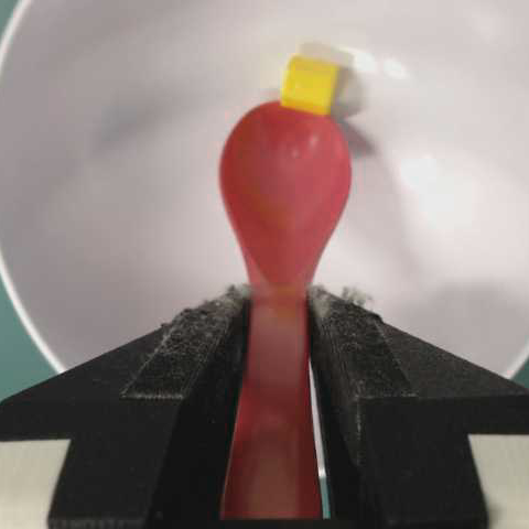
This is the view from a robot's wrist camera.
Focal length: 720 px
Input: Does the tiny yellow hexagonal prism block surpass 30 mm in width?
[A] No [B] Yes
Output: A
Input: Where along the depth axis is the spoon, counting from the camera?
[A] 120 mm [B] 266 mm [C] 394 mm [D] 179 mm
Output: D
